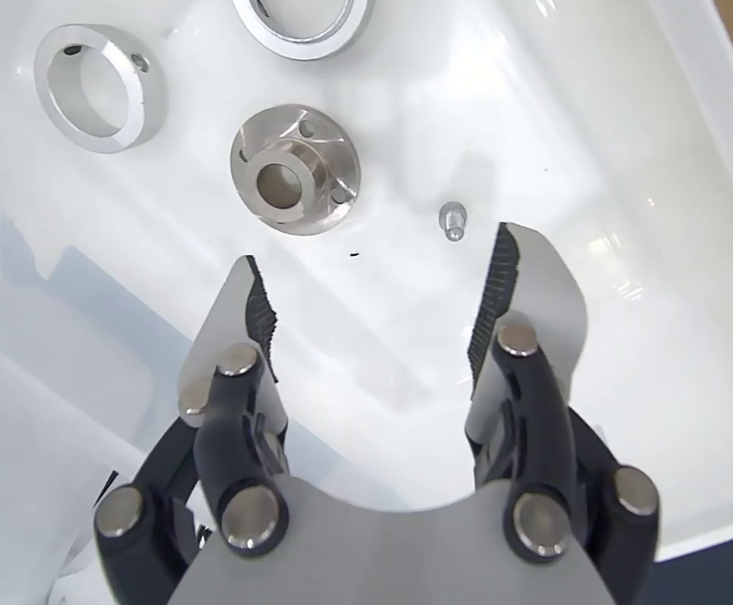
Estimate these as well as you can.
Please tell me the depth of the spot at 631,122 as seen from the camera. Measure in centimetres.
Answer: 13.3
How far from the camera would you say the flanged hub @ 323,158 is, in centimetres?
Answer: 15.1
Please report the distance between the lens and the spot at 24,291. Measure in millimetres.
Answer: 245
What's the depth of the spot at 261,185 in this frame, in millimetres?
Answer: 153
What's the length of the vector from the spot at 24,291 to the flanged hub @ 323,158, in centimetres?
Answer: 21.8
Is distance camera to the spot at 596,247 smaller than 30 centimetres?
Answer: yes
